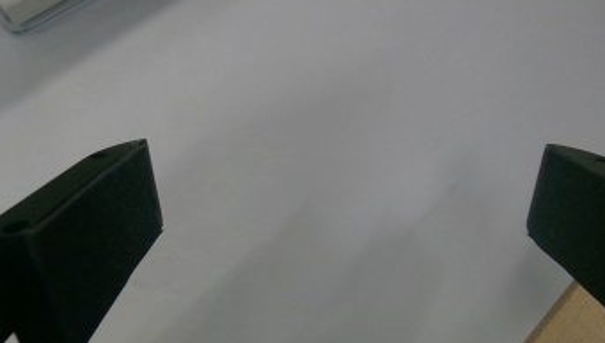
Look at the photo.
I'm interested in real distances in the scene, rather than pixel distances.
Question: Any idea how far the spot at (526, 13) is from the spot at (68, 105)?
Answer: roughly 211 millimeters

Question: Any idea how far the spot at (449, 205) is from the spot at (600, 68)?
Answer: roughly 91 millimeters

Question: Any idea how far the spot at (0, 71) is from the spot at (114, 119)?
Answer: roughly 74 millimeters

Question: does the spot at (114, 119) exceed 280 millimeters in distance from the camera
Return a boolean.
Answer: false

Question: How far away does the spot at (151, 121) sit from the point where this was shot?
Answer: roughly 164 millimeters

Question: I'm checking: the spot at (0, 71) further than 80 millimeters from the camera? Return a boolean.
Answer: true

